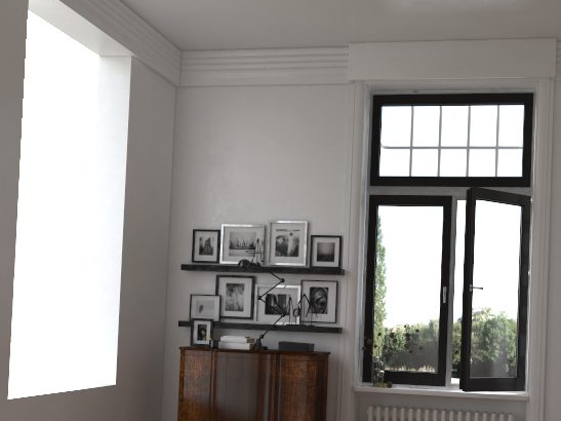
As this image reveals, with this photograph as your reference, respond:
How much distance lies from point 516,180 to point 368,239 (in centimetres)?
145

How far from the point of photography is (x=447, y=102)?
27.7 ft

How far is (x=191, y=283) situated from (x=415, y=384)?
7.55 feet

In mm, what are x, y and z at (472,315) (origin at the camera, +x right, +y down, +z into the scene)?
(1639, 895, 7659)

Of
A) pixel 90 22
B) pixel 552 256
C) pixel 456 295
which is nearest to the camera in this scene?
pixel 90 22

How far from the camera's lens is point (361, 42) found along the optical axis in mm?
8311

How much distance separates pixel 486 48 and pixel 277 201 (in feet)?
7.57

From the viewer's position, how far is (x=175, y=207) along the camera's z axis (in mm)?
8733

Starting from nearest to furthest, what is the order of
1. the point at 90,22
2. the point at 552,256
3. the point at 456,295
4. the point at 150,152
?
the point at 90,22, the point at 552,256, the point at 150,152, the point at 456,295

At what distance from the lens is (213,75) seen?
8755mm

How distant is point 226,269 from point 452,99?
261cm

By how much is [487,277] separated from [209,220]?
264 centimetres

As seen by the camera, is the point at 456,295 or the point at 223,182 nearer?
the point at 223,182

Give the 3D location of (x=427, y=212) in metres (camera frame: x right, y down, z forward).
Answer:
(1.36, 0.01, 8.39)

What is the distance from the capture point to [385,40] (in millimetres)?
8233

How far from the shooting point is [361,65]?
8.28m

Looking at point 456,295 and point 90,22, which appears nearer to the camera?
point 90,22

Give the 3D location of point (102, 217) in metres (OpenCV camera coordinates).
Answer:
(-1.50, 0.06, 7.80)

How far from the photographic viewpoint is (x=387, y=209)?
849 cm

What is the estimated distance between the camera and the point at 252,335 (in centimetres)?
838

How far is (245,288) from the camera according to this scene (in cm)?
842

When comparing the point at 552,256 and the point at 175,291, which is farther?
the point at 175,291

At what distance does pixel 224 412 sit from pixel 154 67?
3100 millimetres
